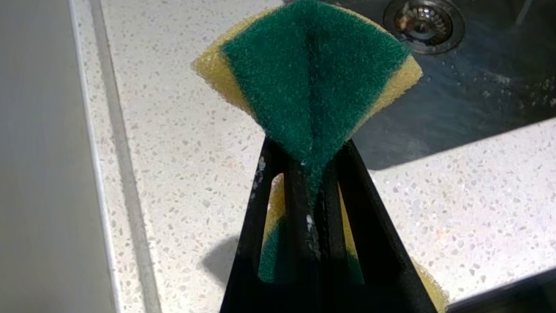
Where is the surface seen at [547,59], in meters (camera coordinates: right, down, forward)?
(0.378, -0.136, 0.675)

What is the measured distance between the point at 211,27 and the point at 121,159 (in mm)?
157

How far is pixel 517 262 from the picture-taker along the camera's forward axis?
30.8 centimetres

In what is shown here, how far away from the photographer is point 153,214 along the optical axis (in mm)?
326

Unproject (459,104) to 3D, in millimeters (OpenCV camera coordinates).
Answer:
(241, -68, 638)

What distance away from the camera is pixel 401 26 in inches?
27.47

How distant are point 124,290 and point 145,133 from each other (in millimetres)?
128

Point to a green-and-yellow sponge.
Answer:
[312,69]

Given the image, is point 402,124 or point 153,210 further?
point 402,124

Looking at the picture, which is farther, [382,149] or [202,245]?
[382,149]

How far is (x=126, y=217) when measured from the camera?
0.942 ft

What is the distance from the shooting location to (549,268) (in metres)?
0.31

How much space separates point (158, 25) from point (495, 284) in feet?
1.07

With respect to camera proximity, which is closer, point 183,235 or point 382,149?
point 183,235

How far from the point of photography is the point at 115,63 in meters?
0.39

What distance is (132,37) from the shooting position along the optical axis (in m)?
0.40

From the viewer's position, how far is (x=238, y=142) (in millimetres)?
353

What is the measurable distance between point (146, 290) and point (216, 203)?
0.248ft
